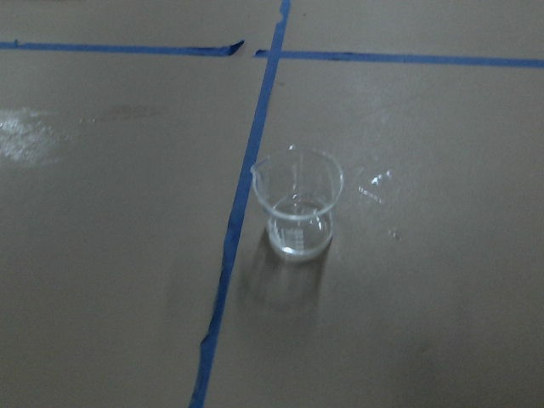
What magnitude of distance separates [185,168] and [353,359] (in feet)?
0.584

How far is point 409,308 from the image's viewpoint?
0.236 m

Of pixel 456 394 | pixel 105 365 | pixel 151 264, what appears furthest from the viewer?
pixel 151 264

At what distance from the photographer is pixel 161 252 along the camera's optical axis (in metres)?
0.267

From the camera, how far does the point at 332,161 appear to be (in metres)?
0.292

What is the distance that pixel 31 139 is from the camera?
329mm

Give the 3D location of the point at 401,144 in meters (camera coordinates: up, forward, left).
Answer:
(0.043, 0.295, -0.097)

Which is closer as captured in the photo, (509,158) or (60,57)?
(509,158)

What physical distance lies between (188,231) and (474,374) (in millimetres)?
194

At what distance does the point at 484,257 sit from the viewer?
0.812 feet

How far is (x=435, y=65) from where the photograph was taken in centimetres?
33.3

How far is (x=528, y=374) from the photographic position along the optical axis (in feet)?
0.698

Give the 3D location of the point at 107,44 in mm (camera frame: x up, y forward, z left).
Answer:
(154, 382, 161)

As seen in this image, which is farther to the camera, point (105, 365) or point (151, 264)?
point (151, 264)

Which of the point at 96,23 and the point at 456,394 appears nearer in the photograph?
the point at 456,394

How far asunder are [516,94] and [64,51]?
0.408 metres

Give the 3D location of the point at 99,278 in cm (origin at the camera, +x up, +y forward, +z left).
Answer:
(-5.0, 26.2, 11.6)

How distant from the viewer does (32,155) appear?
0.319 m

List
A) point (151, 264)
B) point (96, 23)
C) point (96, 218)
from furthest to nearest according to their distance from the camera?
point (96, 23) → point (96, 218) → point (151, 264)

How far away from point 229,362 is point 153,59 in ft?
0.917

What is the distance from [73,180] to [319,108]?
0.661 feet

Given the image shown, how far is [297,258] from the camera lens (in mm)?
256

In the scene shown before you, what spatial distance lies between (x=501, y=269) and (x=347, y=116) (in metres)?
0.154
